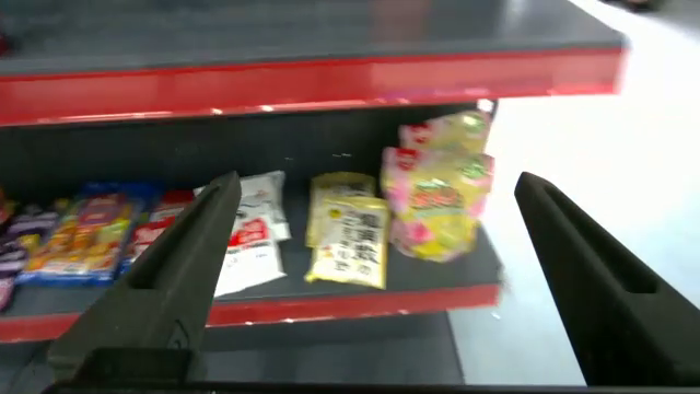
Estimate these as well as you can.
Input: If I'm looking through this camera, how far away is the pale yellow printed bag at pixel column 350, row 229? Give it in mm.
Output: Around 686 millimetres.
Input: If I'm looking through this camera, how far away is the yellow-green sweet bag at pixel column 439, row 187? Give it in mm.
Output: Around 580 millimetres.
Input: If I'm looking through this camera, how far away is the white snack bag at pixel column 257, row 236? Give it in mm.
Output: Around 659 millimetres.
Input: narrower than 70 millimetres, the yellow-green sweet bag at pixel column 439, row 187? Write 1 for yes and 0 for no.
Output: 0
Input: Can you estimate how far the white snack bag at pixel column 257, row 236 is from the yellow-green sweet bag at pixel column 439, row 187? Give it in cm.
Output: Close to 33.3 centimetres.
